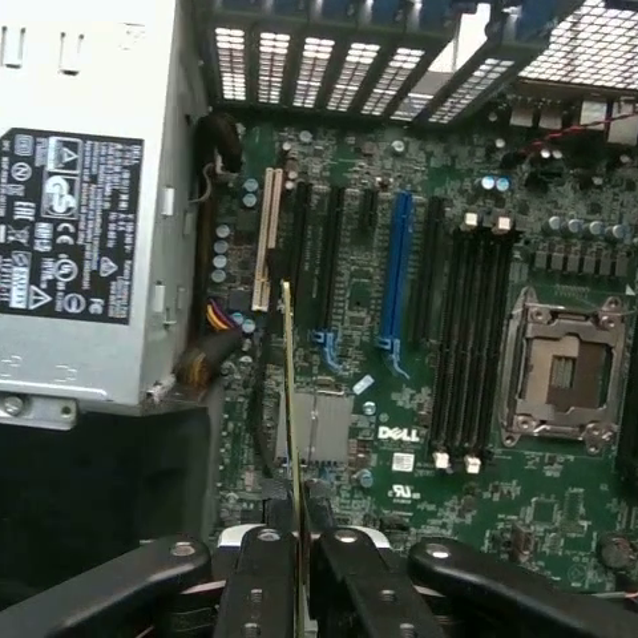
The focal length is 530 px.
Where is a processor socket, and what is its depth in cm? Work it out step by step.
Position in the image: (561, 351)
Edge pixels: (557, 437), (567, 308)
Size in the image = sqrt((567 - 557)**2 + (437 - 308)**2) = 129 px
Physical size ~ 8.3 cm
Distance from the camera = focal length * physical size / size in the image = 530 * 8.3 / 129 = 34.1 cm
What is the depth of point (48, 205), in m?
0.18
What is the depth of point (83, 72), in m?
0.18
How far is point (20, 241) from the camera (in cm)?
18.0
